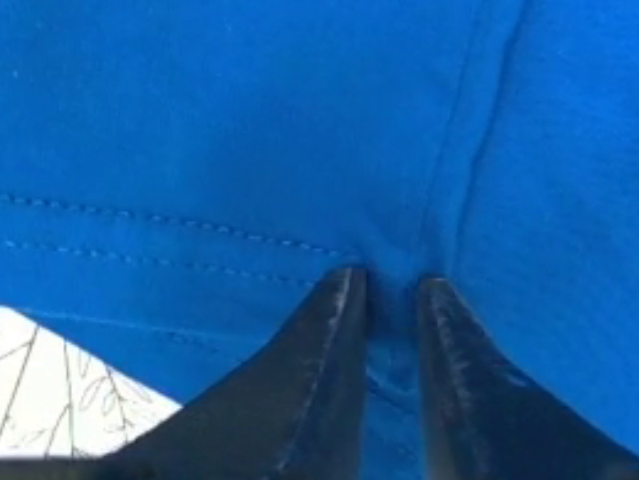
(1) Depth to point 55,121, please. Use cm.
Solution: Approximately 13.6 centimetres
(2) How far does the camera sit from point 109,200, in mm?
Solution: Approximately 140 millimetres
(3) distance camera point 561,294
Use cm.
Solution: Approximately 14.4 centimetres
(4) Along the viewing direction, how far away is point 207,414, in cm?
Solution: Approximately 9.2 centimetres
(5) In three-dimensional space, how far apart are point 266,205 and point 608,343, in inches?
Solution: Approximately 2.2 inches
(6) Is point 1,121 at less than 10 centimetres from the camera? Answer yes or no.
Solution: No
